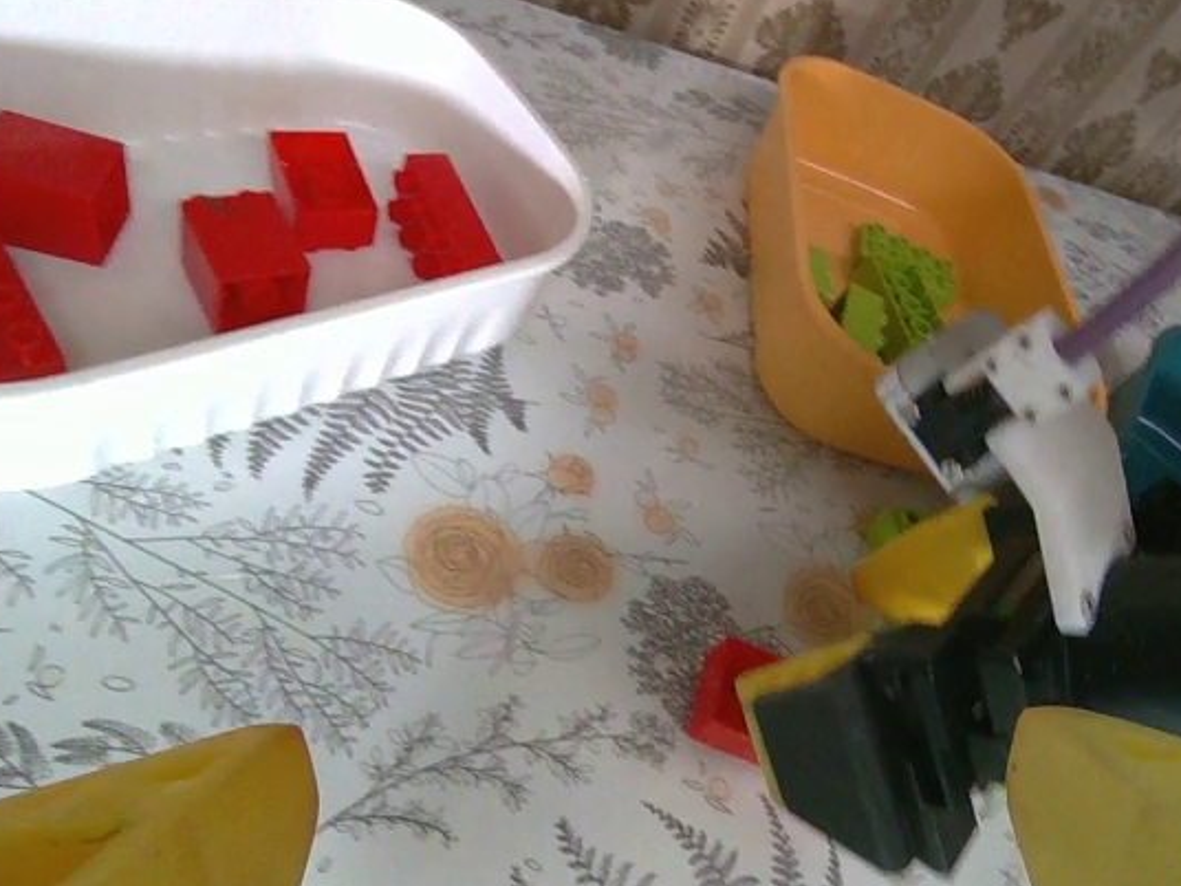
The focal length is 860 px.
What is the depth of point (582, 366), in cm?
36.9
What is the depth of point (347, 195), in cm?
33.5
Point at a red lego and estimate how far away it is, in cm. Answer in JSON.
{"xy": [47, 181], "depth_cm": 27.6}
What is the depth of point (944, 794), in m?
0.212
